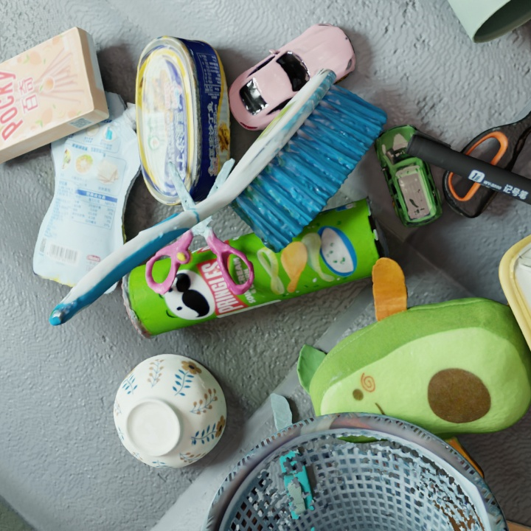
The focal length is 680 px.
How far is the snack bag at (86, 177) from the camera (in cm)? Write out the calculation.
Endpoints: (107, 91), (76, 282)
Actual size ~ 18.7 cm
Size in the image = sqrt((107 - 76)**2 + (282 - 91)**2) = 193 px
Distance = focal length * actual size / size in the image = 680 * 18.7 / 193 = 65.9 cm
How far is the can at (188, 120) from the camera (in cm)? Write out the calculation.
Endpoints: (167, 36), (178, 204)
Actual size ~ 15.3 cm
Size in the image = sqrt((178 - 167)**2 + (204 - 36)**2) = 168 px
Distance = focal length * actual size / size in the image = 680 * 15.3 / 168 = 61.9 cm
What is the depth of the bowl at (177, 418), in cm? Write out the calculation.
Endpoints: (169, 353), (169, 467)
Actual size ~ 11.0 cm
Size in the image = 467 - 353 = 114 px
Distance = focal length * actual size / size in the image = 680 * 11.0 / 114 = 65.6 cm
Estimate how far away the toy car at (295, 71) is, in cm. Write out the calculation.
Endpoints: (231, 112), (348, 38)
Actual size ~ 12.4 cm
Size in the image = sqrt((348 - 231)**2 + (112 - 38)**2) = 138 px
Distance = focal length * actual size / size in the image = 680 * 12.4 / 138 = 61.1 cm
